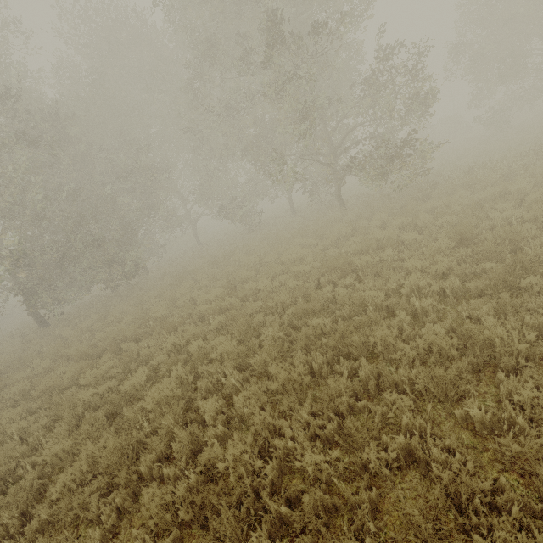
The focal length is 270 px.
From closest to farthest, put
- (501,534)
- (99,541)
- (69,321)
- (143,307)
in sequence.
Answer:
(501,534)
(99,541)
(143,307)
(69,321)

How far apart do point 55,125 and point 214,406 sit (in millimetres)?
16392

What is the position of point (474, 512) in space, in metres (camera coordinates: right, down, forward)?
(1.83, 2.16, 2.44)

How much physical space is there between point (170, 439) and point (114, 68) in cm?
2207

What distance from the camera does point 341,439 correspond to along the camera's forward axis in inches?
130

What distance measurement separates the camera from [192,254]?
69.2 feet

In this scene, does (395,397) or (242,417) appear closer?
(395,397)

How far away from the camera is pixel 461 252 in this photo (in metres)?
6.41

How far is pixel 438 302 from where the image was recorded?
215 inches

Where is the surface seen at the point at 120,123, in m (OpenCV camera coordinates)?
(-10.62, -10.44, 19.14)

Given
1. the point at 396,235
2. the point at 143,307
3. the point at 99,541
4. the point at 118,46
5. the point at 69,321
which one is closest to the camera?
the point at 99,541

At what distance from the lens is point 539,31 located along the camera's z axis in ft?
49.8

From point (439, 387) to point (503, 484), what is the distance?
3.67 feet

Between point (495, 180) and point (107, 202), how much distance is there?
18887 millimetres

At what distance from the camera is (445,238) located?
738cm

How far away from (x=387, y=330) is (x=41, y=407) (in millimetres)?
8849

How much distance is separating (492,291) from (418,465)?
3.42 meters

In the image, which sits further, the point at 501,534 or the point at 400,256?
the point at 400,256

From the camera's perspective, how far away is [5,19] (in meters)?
14.5

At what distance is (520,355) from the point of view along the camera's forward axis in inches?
142

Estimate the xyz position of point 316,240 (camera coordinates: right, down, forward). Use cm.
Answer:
(209, -145, 1272)

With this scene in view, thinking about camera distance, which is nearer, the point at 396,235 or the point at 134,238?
the point at 396,235

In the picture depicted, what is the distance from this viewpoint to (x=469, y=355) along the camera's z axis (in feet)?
12.7
